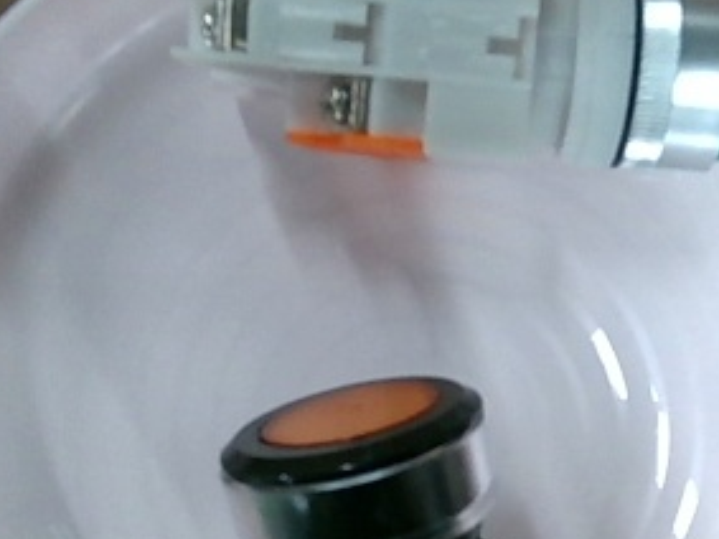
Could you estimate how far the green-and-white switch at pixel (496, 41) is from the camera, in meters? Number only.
0.133

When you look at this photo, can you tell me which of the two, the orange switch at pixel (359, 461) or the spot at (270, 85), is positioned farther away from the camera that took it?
spot at (270, 85)

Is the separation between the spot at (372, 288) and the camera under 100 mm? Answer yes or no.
no

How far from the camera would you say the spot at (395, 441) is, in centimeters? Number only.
11.8

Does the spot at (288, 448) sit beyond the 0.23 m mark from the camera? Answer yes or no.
no

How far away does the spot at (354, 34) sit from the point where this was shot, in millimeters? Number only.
135

